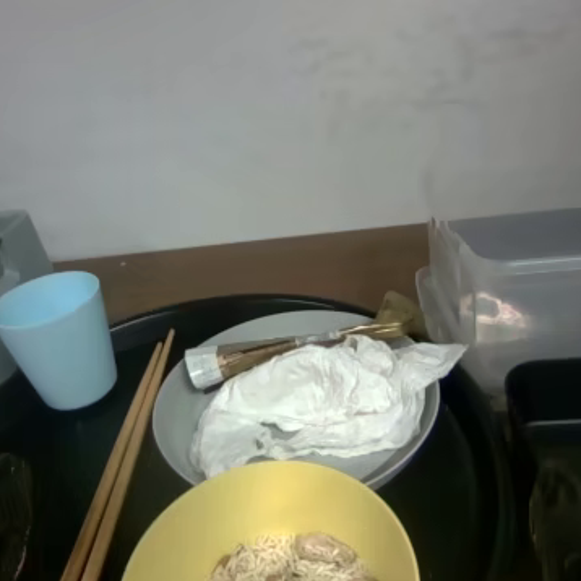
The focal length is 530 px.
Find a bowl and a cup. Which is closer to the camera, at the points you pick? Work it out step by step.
Bowl: at (268, 528), depth ≈ 24.2 cm
Cup: at (59, 338), depth ≈ 35.5 cm
Compare the depths: 24.2 < 35.5
Closer: bowl
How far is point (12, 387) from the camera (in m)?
0.40
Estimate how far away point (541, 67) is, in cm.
53.4
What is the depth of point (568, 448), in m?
0.30
